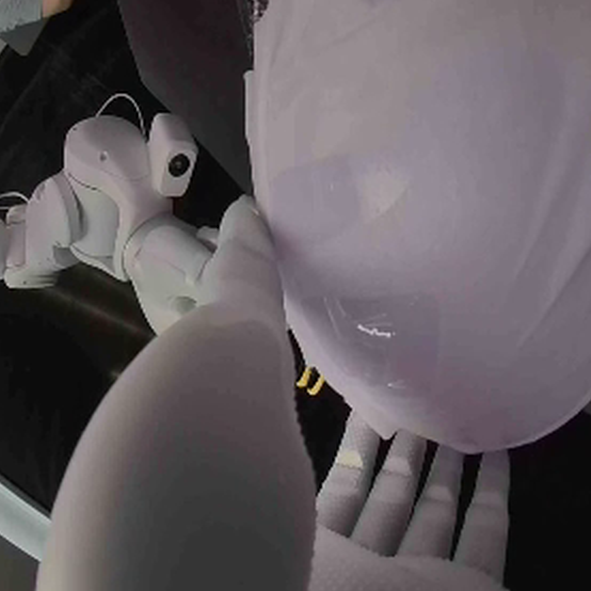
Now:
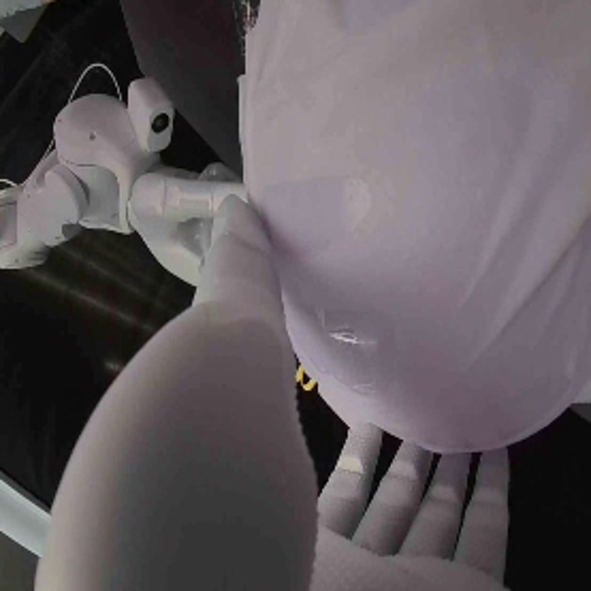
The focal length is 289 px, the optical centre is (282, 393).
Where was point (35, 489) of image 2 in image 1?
[41, 498]
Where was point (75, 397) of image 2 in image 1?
[82, 407]
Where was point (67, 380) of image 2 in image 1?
[73, 390]
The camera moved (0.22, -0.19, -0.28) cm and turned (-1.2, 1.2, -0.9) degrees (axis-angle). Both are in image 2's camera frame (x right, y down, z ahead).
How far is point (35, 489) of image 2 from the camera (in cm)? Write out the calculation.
Same point in image 1: (41, 498)
Lens distortion: too large to triangulate
Depth ~ 115.1 cm
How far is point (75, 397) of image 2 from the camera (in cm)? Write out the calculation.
Same point in image 1: (82, 407)
Lens distortion: too large to triangulate
Depth ~ 107.7 cm
